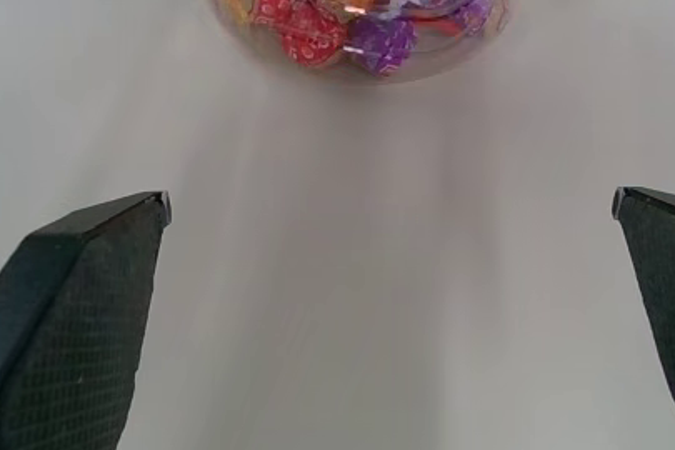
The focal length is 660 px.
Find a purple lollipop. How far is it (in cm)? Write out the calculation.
Location: (380, 44)
Edge pixels: (350, 47), (414, 47)
Apparent size = 414 - 350 = 64 px
Real size ≈ 2.1 cm
Distance from the camera = focal length * real size / apparent size = 660 * 2.1 / 64 = 21.7 cm
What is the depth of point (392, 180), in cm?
20.8
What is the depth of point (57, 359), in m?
0.065
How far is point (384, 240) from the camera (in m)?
0.193
